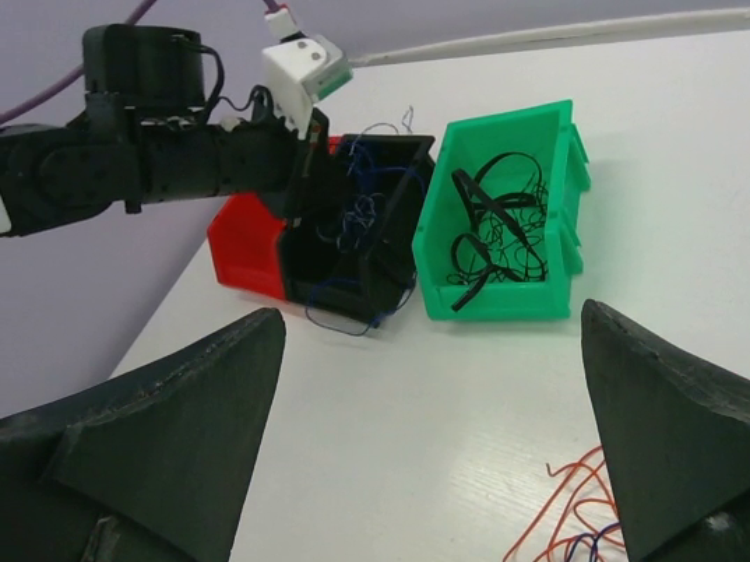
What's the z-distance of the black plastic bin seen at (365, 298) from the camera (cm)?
48.0 centimetres
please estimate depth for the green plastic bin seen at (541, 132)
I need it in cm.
48.6 centimetres
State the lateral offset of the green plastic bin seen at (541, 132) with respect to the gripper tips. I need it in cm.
right 8.7 centimetres
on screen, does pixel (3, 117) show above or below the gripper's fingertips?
above
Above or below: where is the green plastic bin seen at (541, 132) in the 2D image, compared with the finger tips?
above
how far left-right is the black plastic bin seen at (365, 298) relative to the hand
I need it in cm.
left 6.7 centimetres
